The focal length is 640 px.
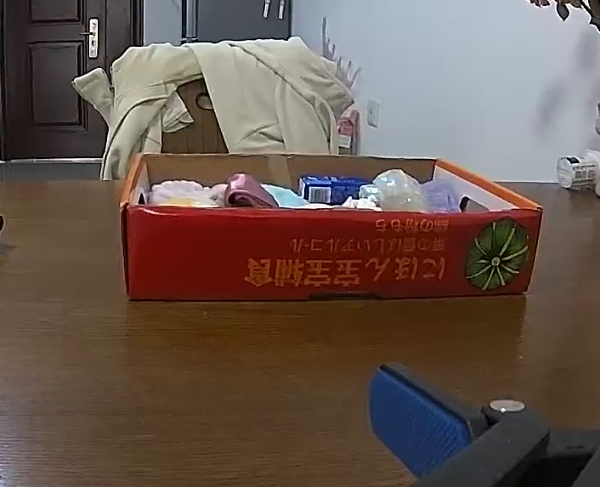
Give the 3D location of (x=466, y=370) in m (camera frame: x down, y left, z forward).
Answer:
(0.078, -0.105, 0.381)

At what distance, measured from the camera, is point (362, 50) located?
225.6 cm

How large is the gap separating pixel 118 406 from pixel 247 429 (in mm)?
69

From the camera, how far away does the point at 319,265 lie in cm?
46.3

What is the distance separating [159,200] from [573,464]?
0.54m

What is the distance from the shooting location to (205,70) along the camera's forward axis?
1334mm

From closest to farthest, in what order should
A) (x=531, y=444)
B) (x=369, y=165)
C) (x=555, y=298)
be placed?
(x=531, y=444) < (x=555, y=298) < (x=369, y=165)

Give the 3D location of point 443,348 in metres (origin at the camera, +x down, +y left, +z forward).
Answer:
(0.068, -0.096, 0.409)

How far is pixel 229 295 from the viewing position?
0.46 metres

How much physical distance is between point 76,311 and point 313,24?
8.645ft

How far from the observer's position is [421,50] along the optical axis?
177.3 centimetres

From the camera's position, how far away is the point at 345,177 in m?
0.67

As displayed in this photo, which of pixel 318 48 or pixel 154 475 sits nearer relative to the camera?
pixel 154 475

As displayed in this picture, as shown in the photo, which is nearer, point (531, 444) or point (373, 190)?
point (531, 444)

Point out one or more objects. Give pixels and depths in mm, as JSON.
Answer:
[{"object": "red box", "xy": [331, 255], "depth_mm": 461}]

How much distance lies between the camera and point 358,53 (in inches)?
89.73

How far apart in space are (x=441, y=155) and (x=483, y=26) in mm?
387

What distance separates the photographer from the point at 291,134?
4.460ft
